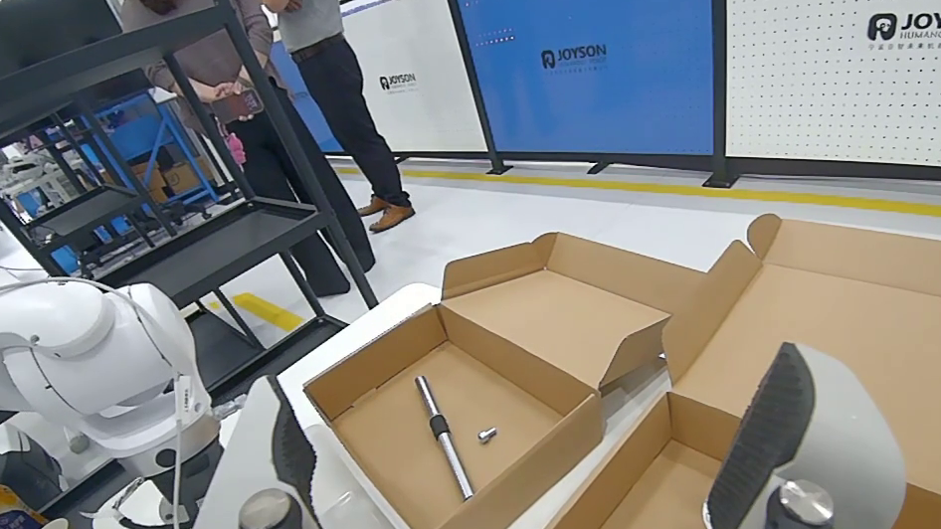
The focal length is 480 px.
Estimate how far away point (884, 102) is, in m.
1.613
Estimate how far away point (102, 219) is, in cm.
122.8
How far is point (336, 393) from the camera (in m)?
0.616
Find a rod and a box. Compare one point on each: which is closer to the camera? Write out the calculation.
Rod: pixel (440, 428), depth ≈ 54.3 cm
Box: pixel (483, 381), depth ≈ 60.3 cm
Compare the depths: 54.3 < 60.3
Answer: rod
